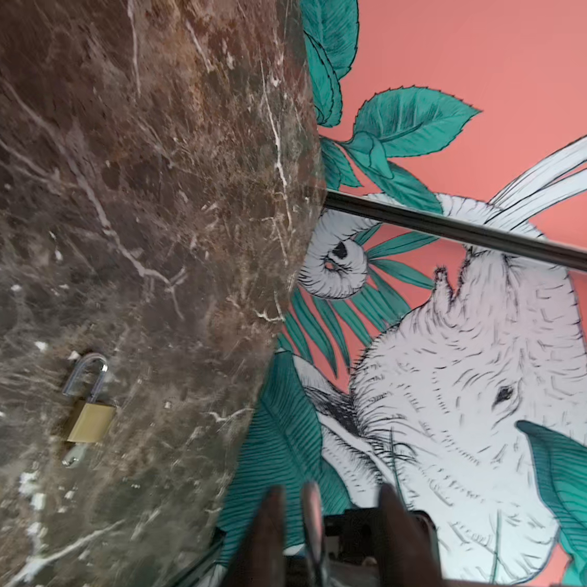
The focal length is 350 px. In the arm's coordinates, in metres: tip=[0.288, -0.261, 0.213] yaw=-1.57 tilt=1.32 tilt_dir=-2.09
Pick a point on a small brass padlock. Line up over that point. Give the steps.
Small brass padlock: at (91, 418)
Going straight down, the gripper lands: left of the picture
Gap right in the picture ~ 0.021 m
Gap up in the picture ~ -0.162 m
Picture right, in the arm's axes = (cos(yaw), sin(yaw)) = (cos(-1.57), sin(-1.57)) = (0.001, -1.000)
Picture up, in the arm's axes = (-sin(yaw), cos(yaw)) = (1.000, 0.001)
Move = gap right * picture right + gap up * picture up = 0.021 * (0.001, -1.000) + (-0.162) * (1.000, 0.001) = (-0.162, -0.021) m
New position = tip + move = (0.288, -0.261) + (-0.162, -0.021) = (0.126, -0.282) m
Distance to move = sqrt((-0.162)**2 + (-0.021)**2) = 0.163 m
Lined up before the move (within 0.02 m)? 0.163 >= 0.02, so no
